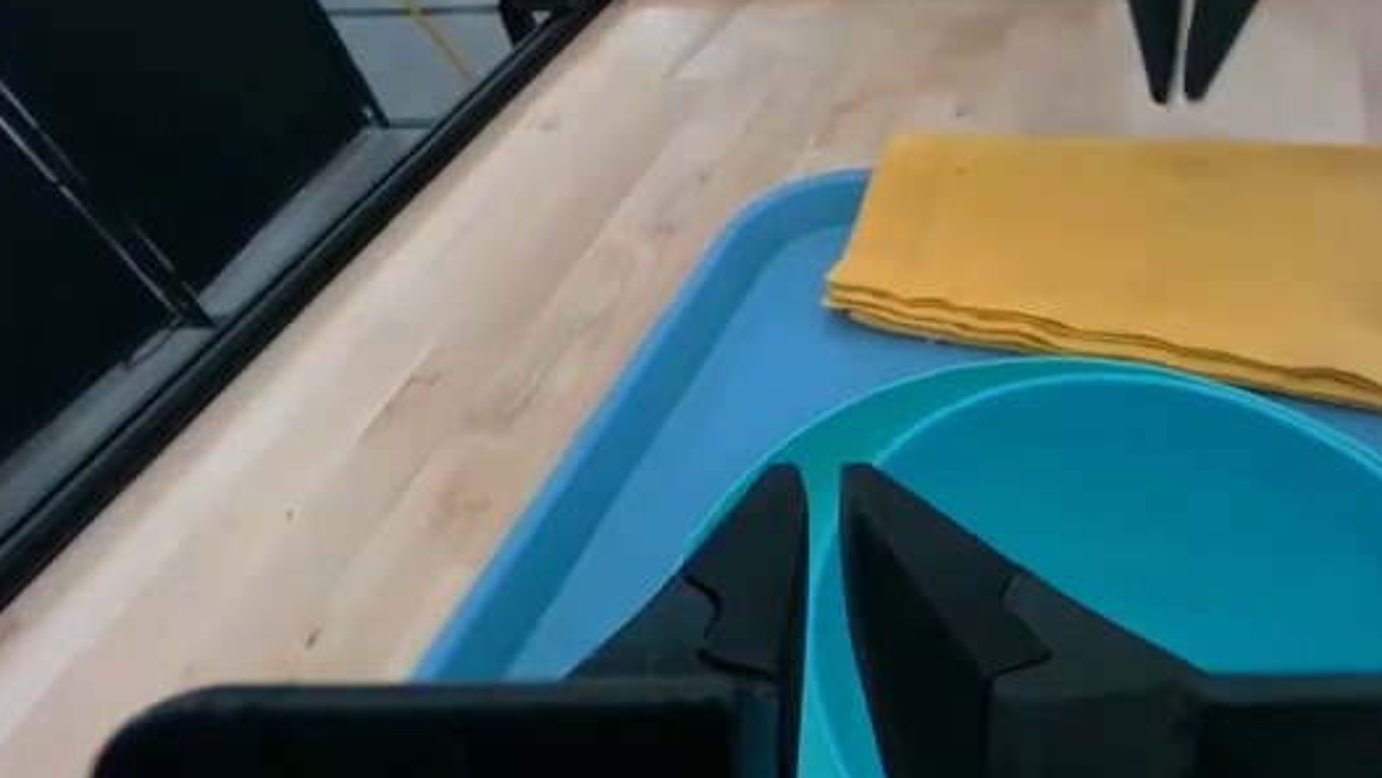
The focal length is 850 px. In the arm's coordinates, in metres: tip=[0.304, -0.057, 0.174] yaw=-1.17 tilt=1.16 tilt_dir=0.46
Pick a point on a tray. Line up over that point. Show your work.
Tray: at (752, 358)
Spot straight below the gripper: below the picture
Gap right in the picture ≈ -0.029 m
Gap up in the picture ≈ 0.211 m
Picture right, in the arm's axes = (cos(yaw), sin(yaw)) = (cos(-1.17), sin(-1.17)) = (0.390, -0.921)
Picture up, in the arm's axes = (-sin(yaw), cos(yaw)) = (0.921, 0.390)
Move = gap right · picture right + gap up · picture up = -0.029 · (0.390, -0.921) + 0.211 · (0.921, 0.390) = (0.183, 0.109) m
New position = tip + move = (0.304, -0.057) + (0.183, 0.109) = (0.487, 0.052) m
Distance to move = √(0.183² + 0.109²) = 0.213 m
Lined up before moving (within 0.02 m)? 0.213 ≥ 0.02, so no
